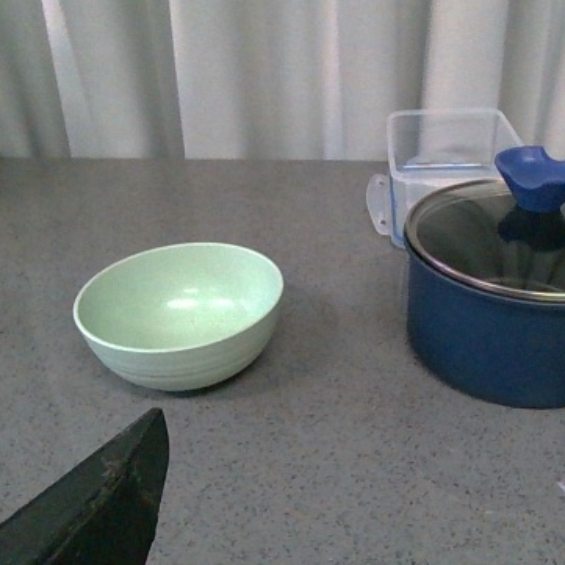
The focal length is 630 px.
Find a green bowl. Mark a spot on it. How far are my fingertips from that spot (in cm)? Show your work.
Where the fingertips would meet: pixel (409, 426), depth ≈ 10.0 cm
Green bowl: pixel (177, 316), depth ≈ 46.2 cm
Forward = object depth - fingertip depth = 46.2 - 10.0 = 36.2 cm
Right of the fingertips ≈ -14.4 cm
Down from the fingertips ≈ 0.0 cm
Straight-line distance = sqrt(forward^2 + right^2 + down^2) = sqrt(36.2^2 + (-14.4)^2 + 0.0^2) = 39.0 cm
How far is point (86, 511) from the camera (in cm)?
7.5
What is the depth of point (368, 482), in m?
0.343
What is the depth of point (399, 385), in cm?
41.2
